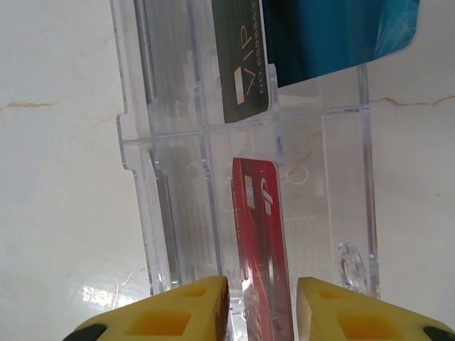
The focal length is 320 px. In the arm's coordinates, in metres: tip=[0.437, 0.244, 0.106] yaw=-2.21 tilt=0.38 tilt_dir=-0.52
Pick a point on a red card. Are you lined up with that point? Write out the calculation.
Red card: at (258, 225)
Going straight down, the gripper lands at: (263, 280)
Offset right in the image ≈ -0.003 m
Offset up in the image ≈ 0.017 m
Image right, in the arm's axes = (cos(yaw), sin(yaw)) = (cos(-2.21), sin(-2.21)) = (-0.597, -0.803)
Image up, in the arm's axes = (-sin(yaw), cos(yaw)) = (0.803, -0.597)
Move = offset right × image right + offset up × image up = -0.003 × (-0.597, -0.803) + 0.017 × (0.803, -0.597) = (0.015, -0.008) m
Target = tip + move = (0.437, 0.244) + (0.015, -0.008) = (0.452, 0.236) m
Distance to move = √(0.015² + (-0.008)²) = 0.017 m
Lined up (within 0.02 m)? 0.017 < 0.02, so yes
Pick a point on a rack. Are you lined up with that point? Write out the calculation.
Rack: at (162, 184)
Going straight down, the gripper lands at: (263, 280)
Offset right in the image ≈ -0.061 m
Offset up in the image ≈ 0.020 m
Image right, in the arm's axes = (cos(yaw), sin(yaw)) = (cos(-2.21), sin(-2.21)) = (-0.597, -0.803)
Image up, in the arm's axes = (-sin(yaw), cos(yaw)) = (0.803, -0.597)
Move = offset right × image right + offset up × image up = -0.061 × (-0.597, -0.803) + 0.020 × (0.803, -0.597) = (0.052, 0.037) m
Target = tip + move = (0.437, 0.244) + (0.052, 0.037) = (0.489, 0.281) m
Distance to move = √(0.052² + 0.037²) = 0.064 m
Lined up (within 0.02 m)? 0.064 ≥ 0.02, so no
